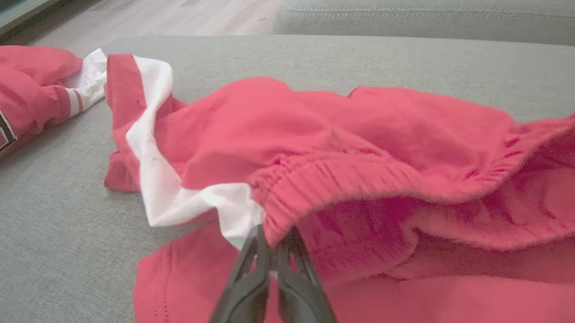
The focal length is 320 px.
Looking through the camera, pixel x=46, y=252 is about 7.6 inches away.
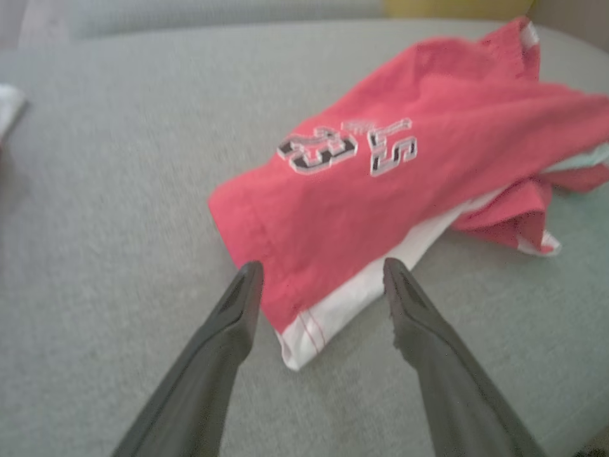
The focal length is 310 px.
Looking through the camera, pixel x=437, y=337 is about 2.8 inches away.
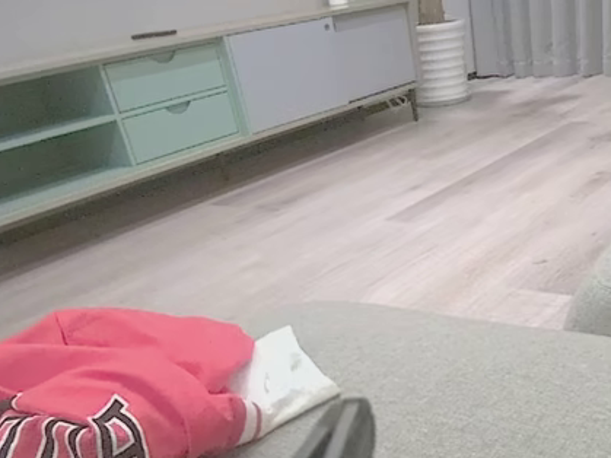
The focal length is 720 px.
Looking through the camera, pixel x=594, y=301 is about 24.7 inches away.
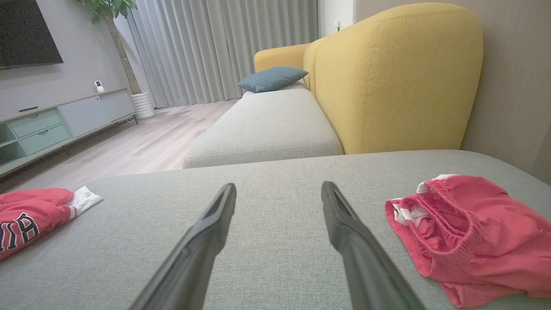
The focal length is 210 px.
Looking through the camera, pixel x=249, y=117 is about 36.8 inches away.
